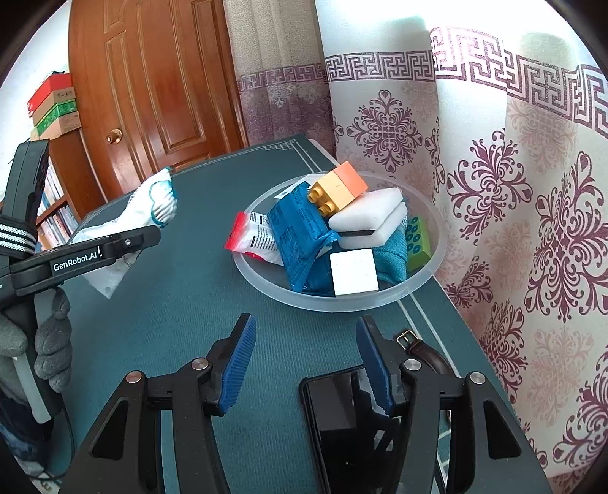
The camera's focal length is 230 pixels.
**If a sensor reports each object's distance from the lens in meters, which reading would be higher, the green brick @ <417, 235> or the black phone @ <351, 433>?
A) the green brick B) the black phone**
A)

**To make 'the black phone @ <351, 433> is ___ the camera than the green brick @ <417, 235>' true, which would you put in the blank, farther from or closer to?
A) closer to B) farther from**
A)

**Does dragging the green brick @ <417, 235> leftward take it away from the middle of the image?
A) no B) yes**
A)

